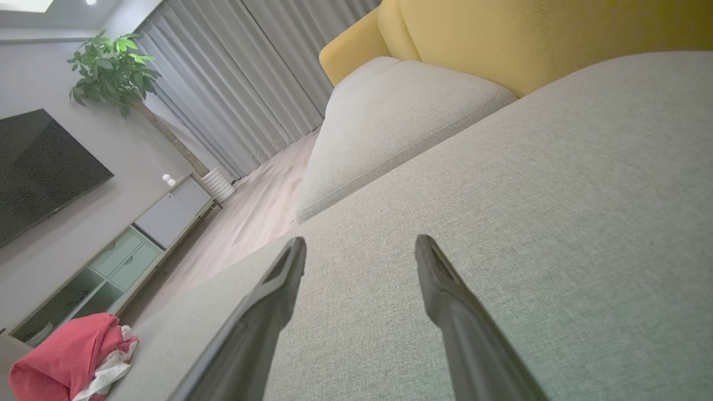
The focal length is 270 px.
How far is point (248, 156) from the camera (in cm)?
398.7
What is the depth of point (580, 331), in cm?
14.3
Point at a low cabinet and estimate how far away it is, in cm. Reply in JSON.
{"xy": [167, 211], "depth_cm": 246.2}
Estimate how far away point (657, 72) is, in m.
0.27
